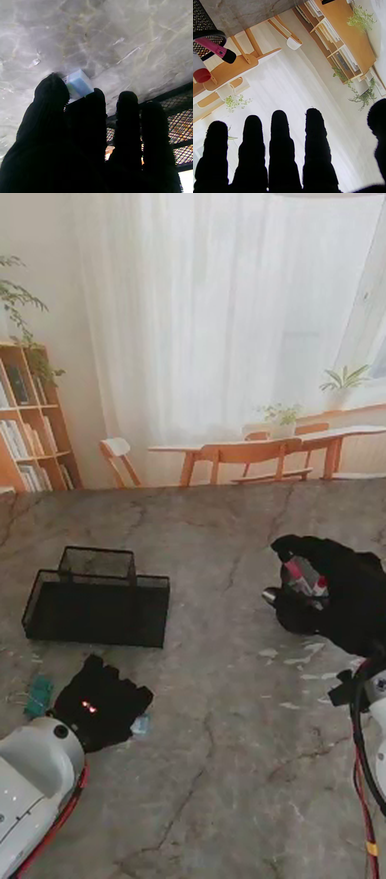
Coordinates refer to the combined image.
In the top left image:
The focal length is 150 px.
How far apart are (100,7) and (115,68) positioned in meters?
0.056

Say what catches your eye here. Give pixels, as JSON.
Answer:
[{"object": "eraser", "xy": [78, 85]}]

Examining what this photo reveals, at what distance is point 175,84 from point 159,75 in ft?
0.154

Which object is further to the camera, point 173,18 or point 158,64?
point 158,64

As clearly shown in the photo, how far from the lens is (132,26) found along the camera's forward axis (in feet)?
0.301

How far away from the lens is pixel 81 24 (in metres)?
0.082

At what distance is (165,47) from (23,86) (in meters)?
0.118

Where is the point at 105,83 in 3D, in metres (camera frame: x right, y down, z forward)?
(0.009, -0.013, 0.143)

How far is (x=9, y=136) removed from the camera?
0.211 meters

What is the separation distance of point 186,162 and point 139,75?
16.1 cm

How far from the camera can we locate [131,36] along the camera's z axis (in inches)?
3.89

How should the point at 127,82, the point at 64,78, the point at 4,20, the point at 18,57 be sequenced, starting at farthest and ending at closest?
the point at 127,82 > the point at 64,78 > the point at 18,57 > the point at 4,20

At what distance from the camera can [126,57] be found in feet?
0.385

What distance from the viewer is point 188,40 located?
116mm

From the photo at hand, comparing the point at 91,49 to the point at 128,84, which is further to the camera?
the point at 128,84

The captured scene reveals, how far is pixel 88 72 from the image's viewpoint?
0.399 ft

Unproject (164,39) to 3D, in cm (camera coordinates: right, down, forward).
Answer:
(5.0, -4.2, 10.9)

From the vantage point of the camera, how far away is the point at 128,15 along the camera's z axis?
85 millimetres
